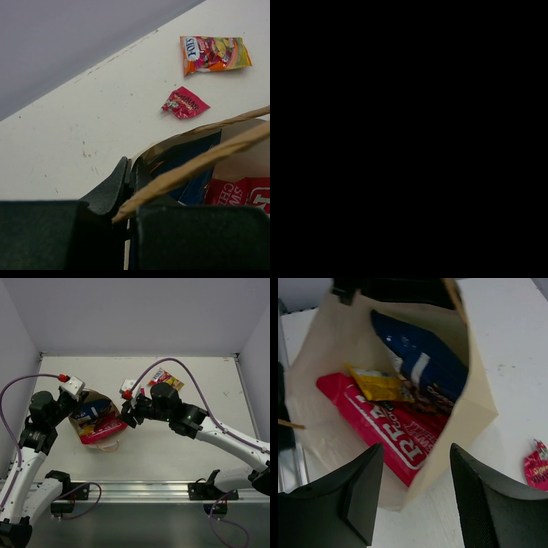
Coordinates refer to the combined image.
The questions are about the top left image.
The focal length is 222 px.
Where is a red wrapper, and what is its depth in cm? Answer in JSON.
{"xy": [184, 103], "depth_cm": 48.8}
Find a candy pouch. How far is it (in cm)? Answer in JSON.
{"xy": [214, 53], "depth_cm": 51.7}
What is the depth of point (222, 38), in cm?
56.6
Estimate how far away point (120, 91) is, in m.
0.558
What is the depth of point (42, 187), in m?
0.467
